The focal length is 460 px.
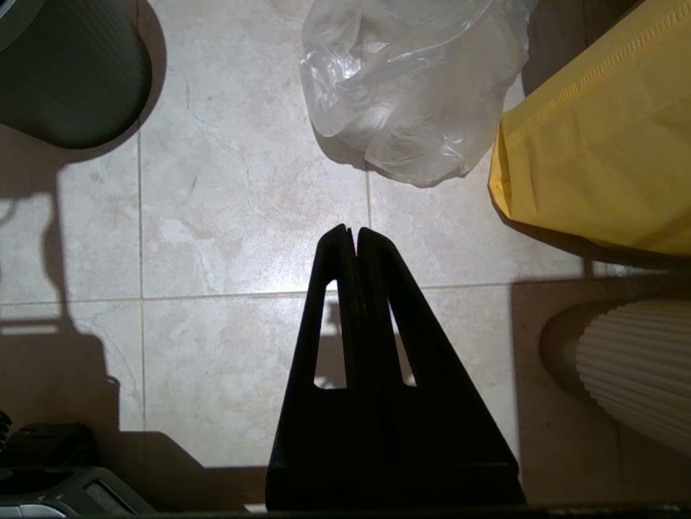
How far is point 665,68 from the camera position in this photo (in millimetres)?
337

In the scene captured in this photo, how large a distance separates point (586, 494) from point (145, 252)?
2.144 ft

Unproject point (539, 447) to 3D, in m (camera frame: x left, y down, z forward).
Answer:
(-0.249, 0.242, 0.610)

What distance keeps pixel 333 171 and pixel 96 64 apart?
29.9cm

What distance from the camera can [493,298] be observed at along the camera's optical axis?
24.37 inches

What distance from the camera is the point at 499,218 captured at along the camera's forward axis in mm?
626

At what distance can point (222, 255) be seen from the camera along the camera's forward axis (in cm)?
60.9

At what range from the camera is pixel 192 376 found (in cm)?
59.7

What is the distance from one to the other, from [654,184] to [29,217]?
0.71 m

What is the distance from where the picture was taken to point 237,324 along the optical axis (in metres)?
0.60

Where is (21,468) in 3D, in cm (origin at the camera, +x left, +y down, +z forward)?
(32.0, 20.6, 44.1)

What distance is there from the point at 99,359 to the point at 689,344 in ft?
2.10

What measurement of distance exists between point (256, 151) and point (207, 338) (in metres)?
0.26

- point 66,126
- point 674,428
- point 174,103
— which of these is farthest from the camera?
point 174,103

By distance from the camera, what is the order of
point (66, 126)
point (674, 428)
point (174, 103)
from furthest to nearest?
1. point (174, 103)
2. point (66, 126)
3. point (674, 428)

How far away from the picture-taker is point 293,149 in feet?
2.04

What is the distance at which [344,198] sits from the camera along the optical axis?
24.39 inches

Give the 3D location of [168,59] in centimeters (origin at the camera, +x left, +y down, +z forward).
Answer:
(24.2, -27.3, 62.3)

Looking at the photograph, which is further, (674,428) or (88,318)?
(88,318)

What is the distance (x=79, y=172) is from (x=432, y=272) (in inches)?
19.35

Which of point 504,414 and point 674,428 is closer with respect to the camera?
point 674,428

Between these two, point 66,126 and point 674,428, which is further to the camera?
point 66,126

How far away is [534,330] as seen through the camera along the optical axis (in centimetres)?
62.0
